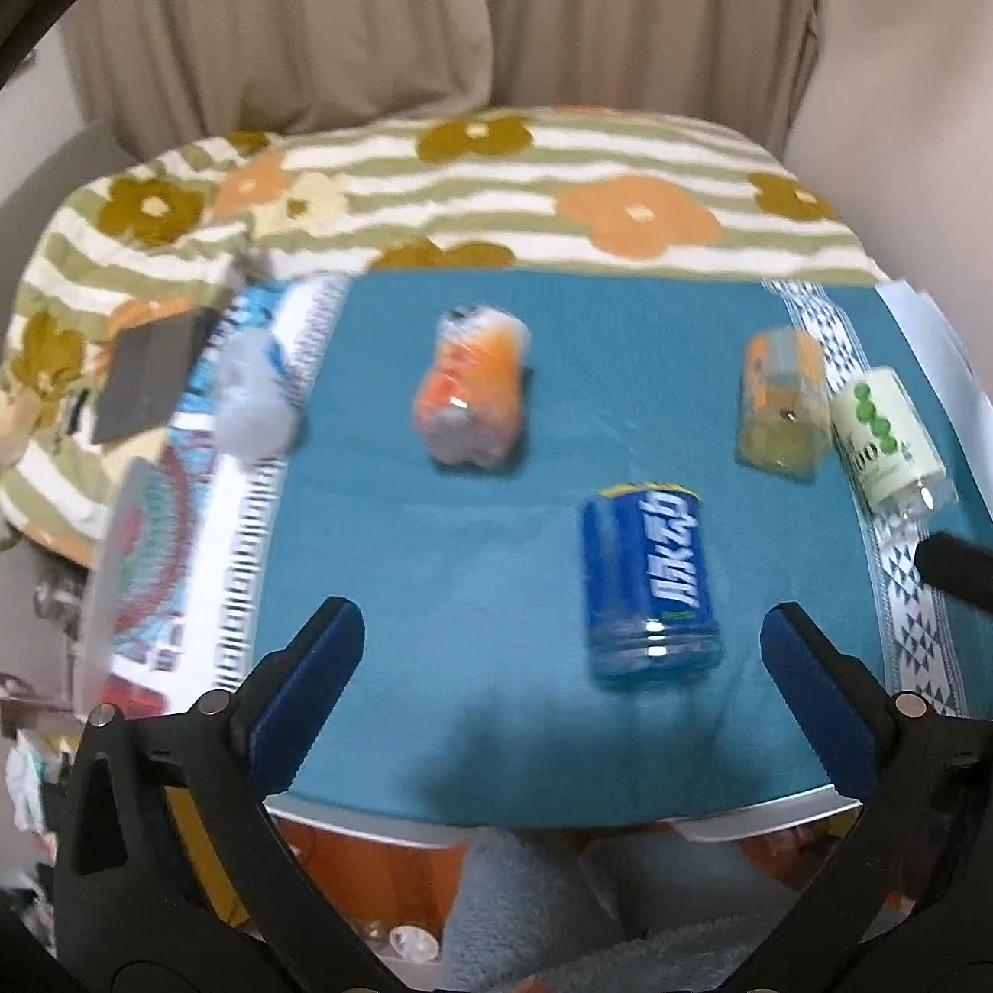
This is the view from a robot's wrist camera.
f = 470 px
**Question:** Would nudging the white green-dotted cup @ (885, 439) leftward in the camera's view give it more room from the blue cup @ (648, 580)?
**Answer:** no

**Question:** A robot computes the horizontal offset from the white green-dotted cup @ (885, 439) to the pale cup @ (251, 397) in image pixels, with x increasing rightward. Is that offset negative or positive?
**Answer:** negative

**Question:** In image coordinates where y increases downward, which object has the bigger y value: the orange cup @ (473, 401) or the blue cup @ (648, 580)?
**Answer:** the blue cup

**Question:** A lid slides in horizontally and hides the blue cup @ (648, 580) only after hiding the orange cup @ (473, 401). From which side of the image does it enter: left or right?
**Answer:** left

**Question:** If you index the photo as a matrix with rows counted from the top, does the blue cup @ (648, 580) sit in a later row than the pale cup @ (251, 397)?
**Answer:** yes

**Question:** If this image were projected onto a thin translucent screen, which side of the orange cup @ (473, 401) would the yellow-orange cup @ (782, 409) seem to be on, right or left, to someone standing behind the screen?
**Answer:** left

